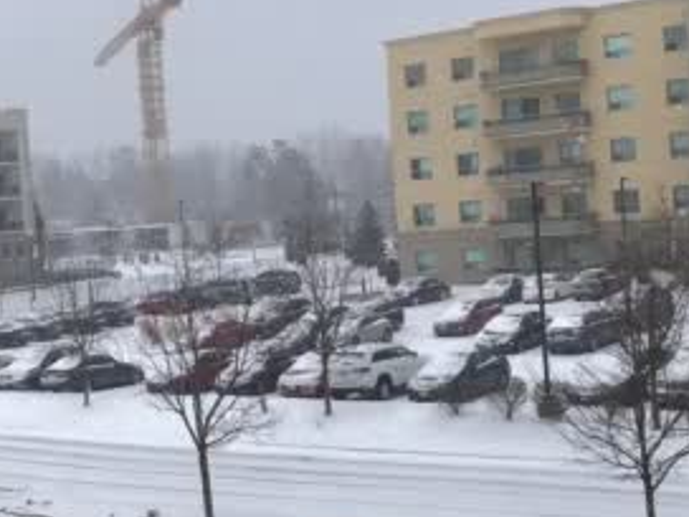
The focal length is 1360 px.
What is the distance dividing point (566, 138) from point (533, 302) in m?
10.4

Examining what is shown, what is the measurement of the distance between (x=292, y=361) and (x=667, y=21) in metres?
20.2

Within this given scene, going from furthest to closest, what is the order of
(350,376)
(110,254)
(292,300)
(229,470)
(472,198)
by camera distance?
(110,254) → (472,198) → (292,300) → (350,376) → (229,470)

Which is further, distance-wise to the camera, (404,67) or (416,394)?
(404,67)

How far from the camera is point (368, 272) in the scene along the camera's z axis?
5082 centimetres

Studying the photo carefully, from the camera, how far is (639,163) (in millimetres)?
42405

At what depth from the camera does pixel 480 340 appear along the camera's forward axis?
2764 centimetres

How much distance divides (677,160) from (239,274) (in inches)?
571

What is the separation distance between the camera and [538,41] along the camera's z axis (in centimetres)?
4336

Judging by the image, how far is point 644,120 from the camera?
4216 centimetres

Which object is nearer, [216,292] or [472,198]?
[216,292]

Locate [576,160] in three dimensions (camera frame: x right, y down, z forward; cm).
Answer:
(717, -302, 4298)

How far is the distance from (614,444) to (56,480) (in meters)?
8.43

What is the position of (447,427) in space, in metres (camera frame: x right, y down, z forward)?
(1.62, 2.68, 21.75)

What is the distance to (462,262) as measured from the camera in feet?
150

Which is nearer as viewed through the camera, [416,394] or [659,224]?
[416,394]

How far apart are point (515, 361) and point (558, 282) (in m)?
10.5

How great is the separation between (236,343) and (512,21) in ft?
74.8

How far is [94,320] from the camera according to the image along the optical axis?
116ft

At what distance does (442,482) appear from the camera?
18327 millimetres

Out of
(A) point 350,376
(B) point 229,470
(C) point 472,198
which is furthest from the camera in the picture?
(C) point 472,198

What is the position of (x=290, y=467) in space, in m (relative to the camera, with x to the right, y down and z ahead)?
(-0.80, 3.07, 19.94)

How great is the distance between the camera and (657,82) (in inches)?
1645
